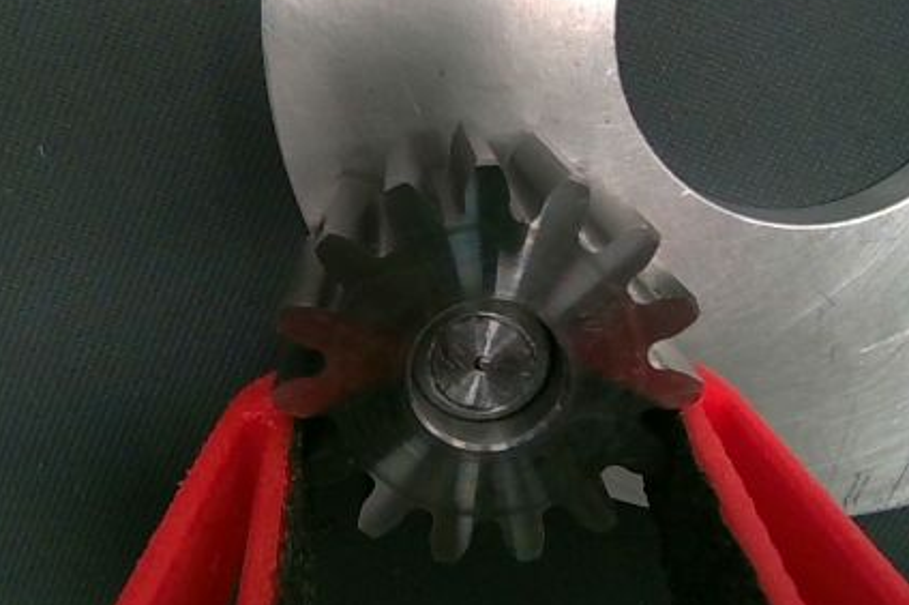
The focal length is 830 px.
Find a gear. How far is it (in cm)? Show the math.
Location: (485, 312)
Endpoints: (360, 526), (585, 186)
Size in pixels = sqrt((585 - 360)^2 + (526 - 186)^2) = 408 px
True size: about 4.1 cm
Distance from the camera = focal length * true size / size in pixels = 830 * 4.1 / 408 = 8.3 cm
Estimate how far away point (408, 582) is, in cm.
12.9
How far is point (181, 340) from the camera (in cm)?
12.0
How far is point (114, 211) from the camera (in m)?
0.12
